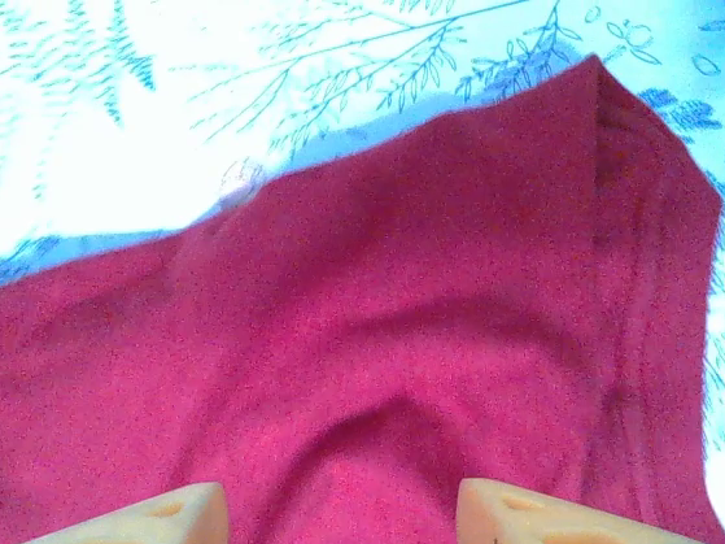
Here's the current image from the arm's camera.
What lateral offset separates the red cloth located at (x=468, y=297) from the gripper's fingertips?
Right 43 mm.
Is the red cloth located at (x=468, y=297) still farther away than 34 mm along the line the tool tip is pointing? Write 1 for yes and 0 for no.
1
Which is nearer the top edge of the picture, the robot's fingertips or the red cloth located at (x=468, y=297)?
The red cloth located at (x=468, y=297).
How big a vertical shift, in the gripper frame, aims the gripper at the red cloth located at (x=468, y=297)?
Up 5 mm.
